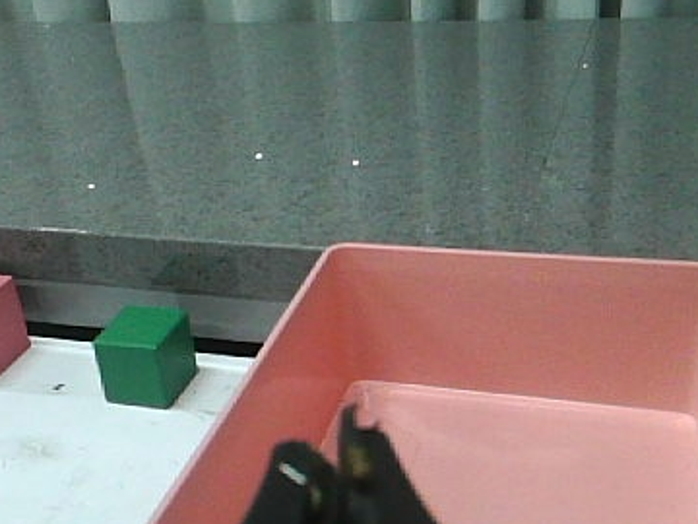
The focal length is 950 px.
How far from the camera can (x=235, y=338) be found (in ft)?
2.25

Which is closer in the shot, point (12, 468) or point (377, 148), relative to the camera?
point (12, 468)

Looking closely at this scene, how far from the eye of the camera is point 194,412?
63.5 centimetres

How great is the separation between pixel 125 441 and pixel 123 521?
0.246 feet

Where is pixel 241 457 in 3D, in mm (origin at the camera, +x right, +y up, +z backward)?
(-53, -96, -473)

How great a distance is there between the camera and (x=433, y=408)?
613 mm

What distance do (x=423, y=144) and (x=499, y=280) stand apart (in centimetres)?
23.9

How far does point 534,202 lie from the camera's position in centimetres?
67.5

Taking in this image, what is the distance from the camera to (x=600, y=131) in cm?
79.5

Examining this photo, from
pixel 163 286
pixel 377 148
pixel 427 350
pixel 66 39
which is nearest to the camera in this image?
pixel 427 350

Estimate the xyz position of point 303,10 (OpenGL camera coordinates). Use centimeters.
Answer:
(-6.1, 33.7, -127.6)

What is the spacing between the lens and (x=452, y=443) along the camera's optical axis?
0.58 metres

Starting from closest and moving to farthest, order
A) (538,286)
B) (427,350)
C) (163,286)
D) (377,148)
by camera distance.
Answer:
(538,286) < (427,350) < (163,286) < (377,148)

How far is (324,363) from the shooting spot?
23.14 inches

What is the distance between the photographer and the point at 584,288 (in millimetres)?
572

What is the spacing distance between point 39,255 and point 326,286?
0.24 metres

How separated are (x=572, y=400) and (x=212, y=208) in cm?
28.8

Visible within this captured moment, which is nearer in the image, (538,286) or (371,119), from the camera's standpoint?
(538,286)

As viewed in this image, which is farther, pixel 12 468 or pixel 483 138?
pixel 483 138

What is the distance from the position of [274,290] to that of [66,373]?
0.17 m

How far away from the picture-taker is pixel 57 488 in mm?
576

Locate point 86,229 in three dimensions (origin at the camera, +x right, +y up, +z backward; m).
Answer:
(-0.189, 0.023, -0.680)

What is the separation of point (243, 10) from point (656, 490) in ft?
2.97
